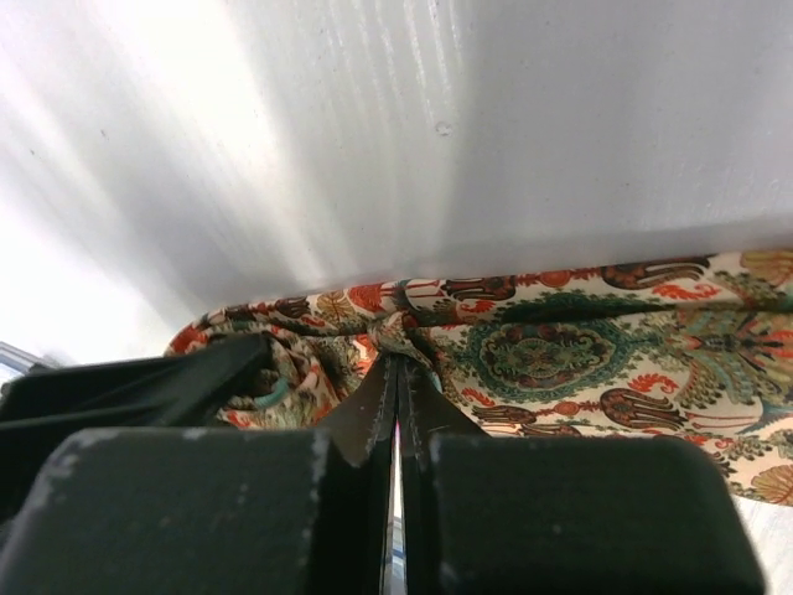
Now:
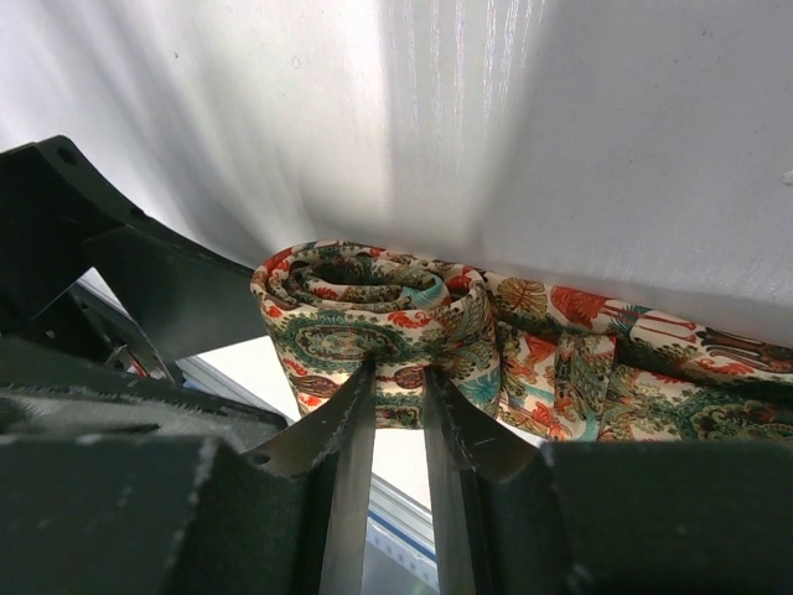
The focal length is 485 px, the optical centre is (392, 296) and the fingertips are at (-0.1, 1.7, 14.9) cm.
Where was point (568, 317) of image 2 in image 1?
[369, 309]
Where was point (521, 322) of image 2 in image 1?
[350, 328]
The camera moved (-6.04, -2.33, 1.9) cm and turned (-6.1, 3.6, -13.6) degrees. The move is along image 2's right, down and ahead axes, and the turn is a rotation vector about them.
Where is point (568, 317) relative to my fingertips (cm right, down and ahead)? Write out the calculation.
Same point in image 1: (369, 309)
Lens distortion: small
With the camera's turn undone = (369, 309) rotated by (6.1, -3.6, 13.6) degrees = (342, 248)
Disparity in x = 342 − 568 = -226 px
Pixels from centre = 342 − 392 = -50 px
Depth = (focal length × move right − pixels from centre × move ahead) / disparity = (485 × (-6.04) − (-50) × 1.9) / (-226) = (-2929.4 − (-95)) / (-226) = -2834.4 / (-226) = 12.5 cm
Right of the camera = (x − centre x) × depth / focal length = (568 − 392) × 12.5 / 485 = 4.5 cm
Down from the camera = (y − centre y) × depth / focal length = (317 − 296) × 12.5 / 485 = 0.5 cm
From the fingertips = (right, down, depth) − fingertips = (4.5, 0.5, 12.5) − (-0.1, 1.7, 14.9) = (4.6, -1.2, -2.4) cm
Between the fingers? no
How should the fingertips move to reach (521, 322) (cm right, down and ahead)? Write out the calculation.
Same point in image 1: (350, 328)
Lens distortion: small
With the camera's turn undone = (350, 328) rotated by (6.1, -3.6, 13.6) degrees = (319, 262)
Disparity in x = 319 − 521 = -202 px
Pixels from centre = 319 − 392 = -73 px
Depth = (focal length × move right − pixels from centre × move ahead) / disparity = (485 × (-6.04) − (-73) × 1.9) / (-202) = (-2929.4 − (-138.7)) / (-202) = -2790.7 / (-202) = 13.8 cm
Right of the camera = (x − centre x) × depth / focal length = (521 − 392) × 13.8 / 485 = 3.7 cm
Down from the camera = (y − centre y) × depth / focal length = (322 − 296) × 13.8 / 485 = 0.7 cm
From the fingertips = (right, down, depth) − fingertips = (3.7, 0.7, 13.8) − (-0.1, 1.7, 14.9) = (3.8, -1.0, -1.1) cm
Between the fingers? maybe
